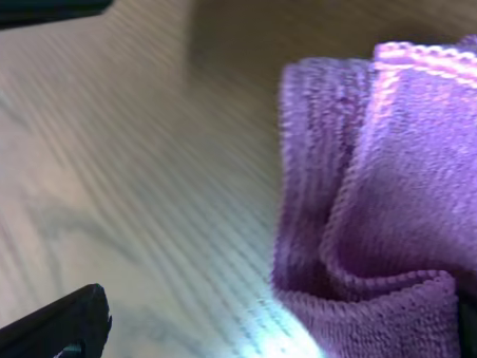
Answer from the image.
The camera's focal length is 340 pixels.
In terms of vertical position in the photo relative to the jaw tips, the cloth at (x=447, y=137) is further up.
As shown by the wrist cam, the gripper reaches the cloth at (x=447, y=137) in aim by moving up.
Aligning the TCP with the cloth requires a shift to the right.
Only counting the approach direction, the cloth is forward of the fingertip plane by 2.0 centimeters.
